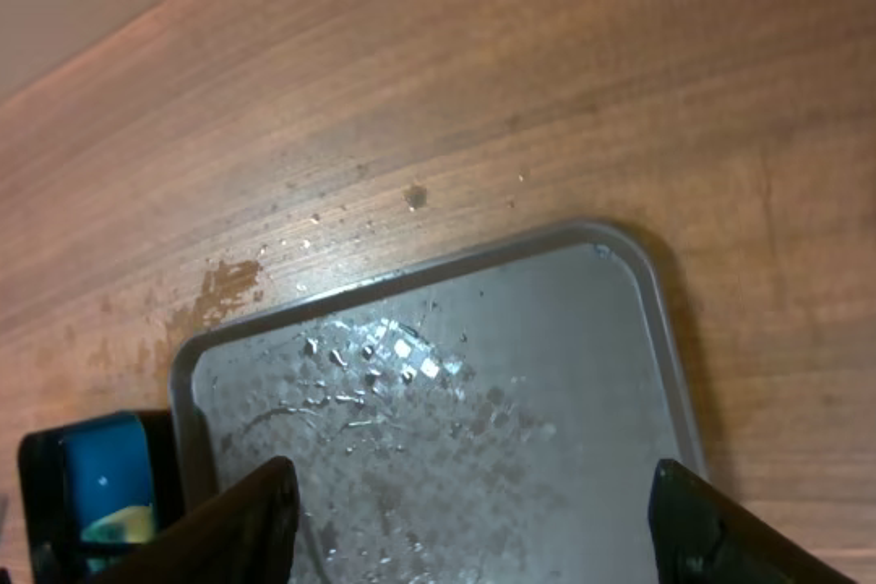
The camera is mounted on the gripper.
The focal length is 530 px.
Prompt: Relative to my fingertips, how far to the side is the tray near (463, 388) (mm)?
Response: 9 to the left

Prompt: How far must I push the gripper forward so the fingertips line up with the tray near (463, 388) (mm)? Just the number.
Response: 221

